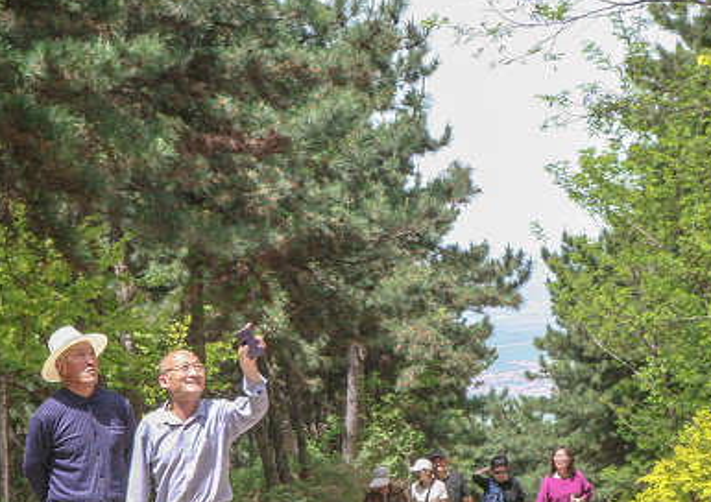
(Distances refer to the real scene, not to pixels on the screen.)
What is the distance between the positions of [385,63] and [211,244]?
77.1ft

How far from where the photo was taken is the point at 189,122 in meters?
34.9

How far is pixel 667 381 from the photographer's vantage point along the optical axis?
177 feet

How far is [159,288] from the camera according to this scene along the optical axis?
58977 mm

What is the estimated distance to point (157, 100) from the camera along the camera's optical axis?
33.9 metres

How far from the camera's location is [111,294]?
37.6 meters

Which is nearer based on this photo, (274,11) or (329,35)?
(274,11)

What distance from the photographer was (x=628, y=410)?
78.7 meters

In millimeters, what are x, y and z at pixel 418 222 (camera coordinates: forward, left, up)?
(56707, -1279, 583)

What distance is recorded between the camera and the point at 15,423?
175ft

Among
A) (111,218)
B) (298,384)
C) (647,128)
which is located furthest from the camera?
(298,384)

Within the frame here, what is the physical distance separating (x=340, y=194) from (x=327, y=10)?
370 inches

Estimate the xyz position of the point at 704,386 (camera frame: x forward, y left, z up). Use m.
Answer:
(42.73, -5.36, -2.08)

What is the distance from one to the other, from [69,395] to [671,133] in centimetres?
2989

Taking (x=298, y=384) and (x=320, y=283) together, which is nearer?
(x=320, y=283)

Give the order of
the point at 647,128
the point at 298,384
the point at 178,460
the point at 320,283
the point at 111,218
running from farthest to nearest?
the point at 298,384 → the point at 320,283 → the point at 647,128 → the point at 111,218 → the point at 178,460

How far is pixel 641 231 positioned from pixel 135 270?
41.4 ft

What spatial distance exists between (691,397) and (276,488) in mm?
13149

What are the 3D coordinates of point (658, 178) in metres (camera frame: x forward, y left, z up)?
(46.68, -5.07, 1.22)

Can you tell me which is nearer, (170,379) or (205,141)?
(170,379)

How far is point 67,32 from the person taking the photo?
28.0 m

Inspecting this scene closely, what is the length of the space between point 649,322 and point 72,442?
1046 inches

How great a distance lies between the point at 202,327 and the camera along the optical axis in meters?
47.1
